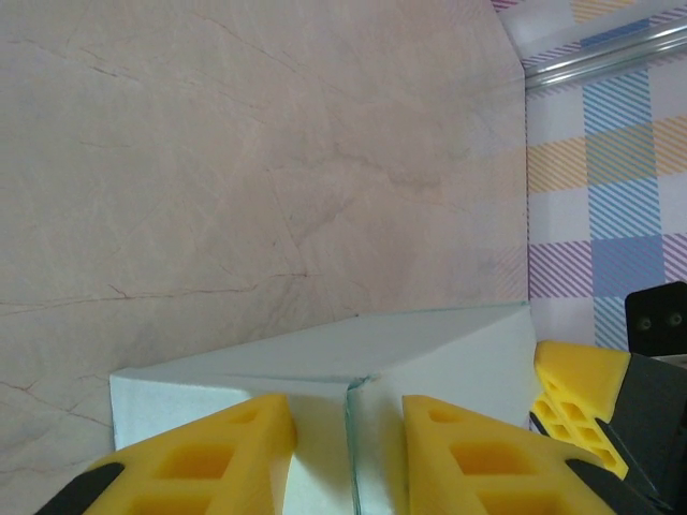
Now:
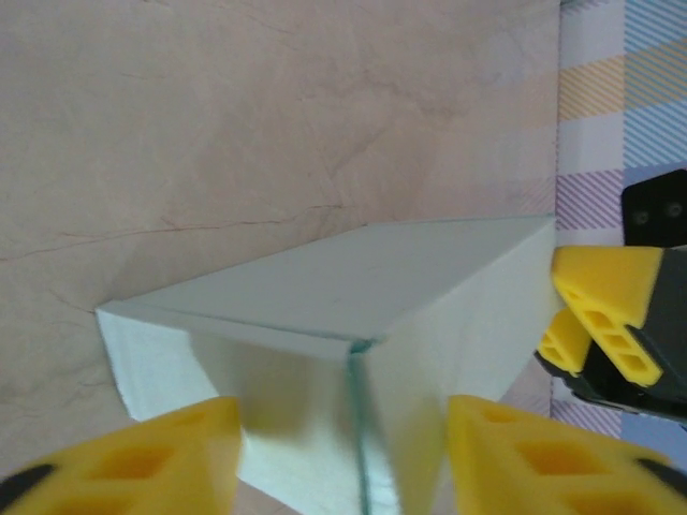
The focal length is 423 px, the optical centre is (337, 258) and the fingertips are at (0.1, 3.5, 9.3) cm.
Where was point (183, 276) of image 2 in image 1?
[129, 347]
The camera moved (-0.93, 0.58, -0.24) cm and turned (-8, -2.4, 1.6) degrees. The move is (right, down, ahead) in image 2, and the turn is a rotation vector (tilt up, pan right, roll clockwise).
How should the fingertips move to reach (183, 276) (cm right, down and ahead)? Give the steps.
Same point in image 1: (129, 347)
Lens distortion: small
With the camera's turn undone = (129, 347) rotated by (8, 2.4, -1.6) degrees = (156, 291)
Shift in x = 156 - 183 = -27 px
Pixels from centre = 156 - 337 = -181 px
Depth = (focal length * move right - pixels from centre * move ahead) / shift = (423 * (-0.93) - (-181) * (-0.24)) / (-27) = (-393.39 - 43.44) / (-27) = -436.83 / (-27) = 16.2 cm
Right of the camera = (x - centre x) * depth / focal length = (183 - 337) * 16.2 / 423 = -5.9 cm
Down from the camera = (y - centre y) * depth / focal length = (276 - 258) * 16.2 / 423 = 0.7 cm
Offset = (right, down, depth) - fingertips = (-5.9, 0.7, 16.2) - (0.1, 3.5, 9.3) = (-6.0, -2.8, 6.9) cm
Between the fingers? no
